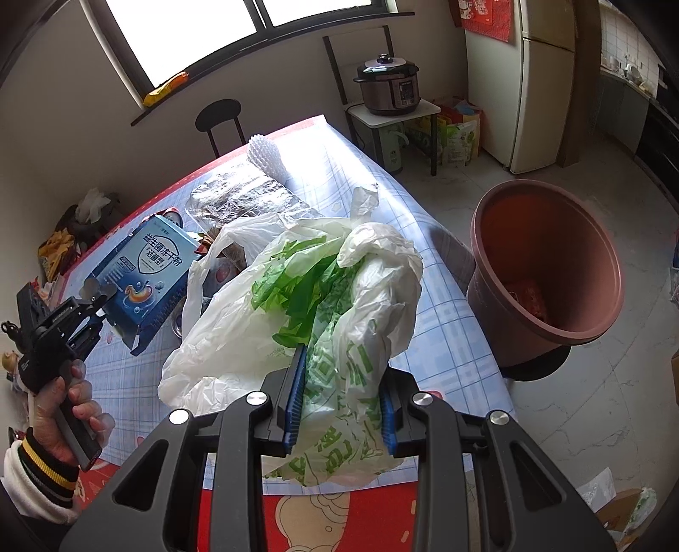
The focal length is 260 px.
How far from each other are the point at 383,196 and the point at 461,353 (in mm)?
183

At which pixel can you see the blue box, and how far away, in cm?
(144,272), 24.6 cm

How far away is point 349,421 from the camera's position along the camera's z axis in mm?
87

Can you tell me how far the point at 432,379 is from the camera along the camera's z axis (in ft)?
0.571

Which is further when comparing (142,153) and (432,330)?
(142,153)

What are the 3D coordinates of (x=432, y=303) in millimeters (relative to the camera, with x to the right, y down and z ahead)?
(74, 17, 195)

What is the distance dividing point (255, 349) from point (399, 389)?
0.069 meters

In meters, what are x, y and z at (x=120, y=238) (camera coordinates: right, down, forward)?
(-0.589, -0.119, 0.520)

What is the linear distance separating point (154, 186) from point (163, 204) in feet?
3.212

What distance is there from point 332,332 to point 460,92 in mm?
1894

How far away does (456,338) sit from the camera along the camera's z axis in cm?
17.7

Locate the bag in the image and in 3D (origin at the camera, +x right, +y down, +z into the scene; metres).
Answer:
[306,297], at (-0.014, 0.007, 0.116)

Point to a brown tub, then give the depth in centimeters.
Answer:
[548,272], 37.3 centimeters

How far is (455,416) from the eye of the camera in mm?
65

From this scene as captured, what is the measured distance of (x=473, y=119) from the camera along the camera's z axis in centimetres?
112.7

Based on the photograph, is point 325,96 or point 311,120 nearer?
point 311,120

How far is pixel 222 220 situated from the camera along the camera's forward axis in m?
0.256

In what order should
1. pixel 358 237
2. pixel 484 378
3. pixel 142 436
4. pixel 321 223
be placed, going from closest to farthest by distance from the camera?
pixel 358 237, pixel 321 223, pixel 484 378, pixel 142 436

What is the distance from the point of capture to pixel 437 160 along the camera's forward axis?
1334 millimetres

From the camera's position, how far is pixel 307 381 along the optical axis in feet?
0.310
